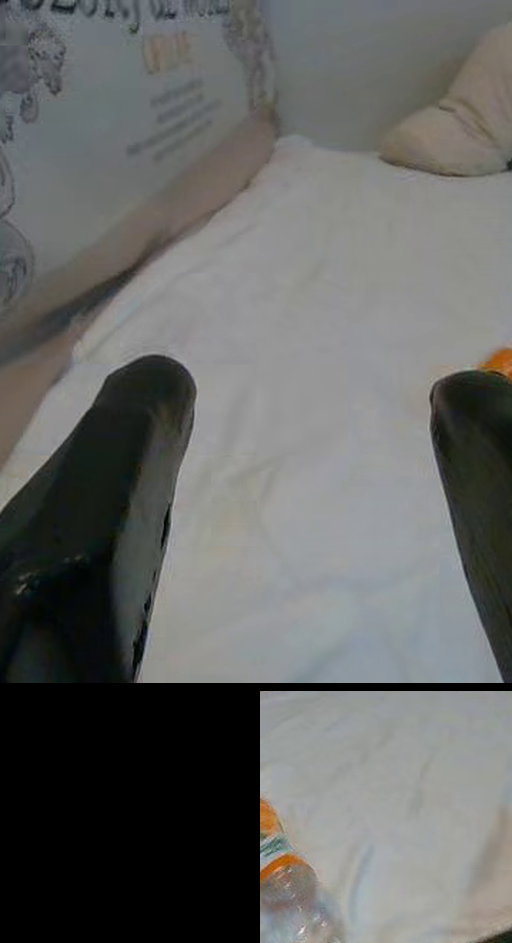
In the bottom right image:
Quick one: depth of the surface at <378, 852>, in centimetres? About 44.2 cm
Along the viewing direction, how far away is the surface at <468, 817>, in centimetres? About 50.8 cm
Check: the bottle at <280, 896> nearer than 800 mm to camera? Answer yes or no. Yes
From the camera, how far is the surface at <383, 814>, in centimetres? About 51.1 cm
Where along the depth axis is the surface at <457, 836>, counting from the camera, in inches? About 18.6 in
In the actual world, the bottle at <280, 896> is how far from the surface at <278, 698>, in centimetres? About 61.9 cm
